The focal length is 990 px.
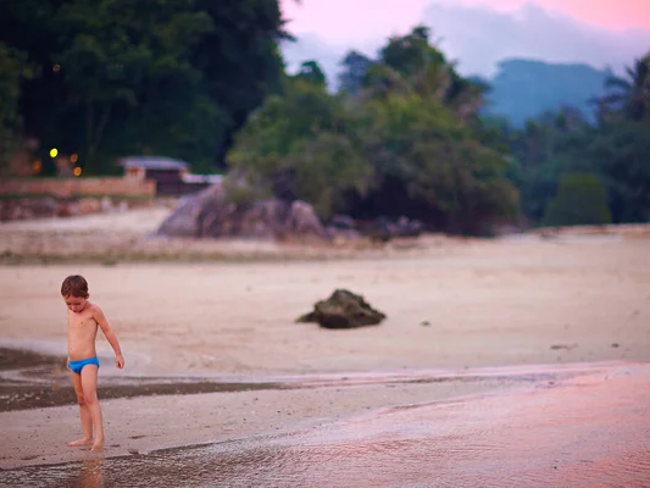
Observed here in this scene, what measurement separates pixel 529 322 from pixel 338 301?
91.6 inches

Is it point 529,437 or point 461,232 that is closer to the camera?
point 529,437

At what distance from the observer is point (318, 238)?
27562 mm

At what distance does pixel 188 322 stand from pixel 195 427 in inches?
223

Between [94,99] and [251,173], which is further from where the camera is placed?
[94,99]

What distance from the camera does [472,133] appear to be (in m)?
37.6

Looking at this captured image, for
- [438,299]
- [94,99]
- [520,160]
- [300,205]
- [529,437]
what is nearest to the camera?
[529,437]

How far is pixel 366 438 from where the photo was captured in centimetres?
627

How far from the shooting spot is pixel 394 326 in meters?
11.7

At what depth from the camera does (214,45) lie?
6346 centimetres

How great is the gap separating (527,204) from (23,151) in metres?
28.0

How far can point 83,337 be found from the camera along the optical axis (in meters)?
6.31

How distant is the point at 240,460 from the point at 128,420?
4.63ft

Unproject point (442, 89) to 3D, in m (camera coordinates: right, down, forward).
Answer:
(5.65, -7.44, 47.85)

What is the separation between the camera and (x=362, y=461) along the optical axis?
5.70m

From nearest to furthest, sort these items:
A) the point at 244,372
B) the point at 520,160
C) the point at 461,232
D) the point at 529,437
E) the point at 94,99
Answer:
the point at 529,437, the point at 244,372, the point at 461,232, the point at 94,99, the point at 520,160

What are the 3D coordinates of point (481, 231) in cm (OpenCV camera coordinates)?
(537, -44, 3416)

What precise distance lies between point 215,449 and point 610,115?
6009 cm

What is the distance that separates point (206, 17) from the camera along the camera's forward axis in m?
57.5

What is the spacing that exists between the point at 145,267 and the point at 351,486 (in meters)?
15.4

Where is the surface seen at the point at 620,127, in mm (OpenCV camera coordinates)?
(16442, -6488, 55291)

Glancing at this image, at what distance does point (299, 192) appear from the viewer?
29218 millimetres

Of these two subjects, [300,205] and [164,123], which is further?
[164,123]
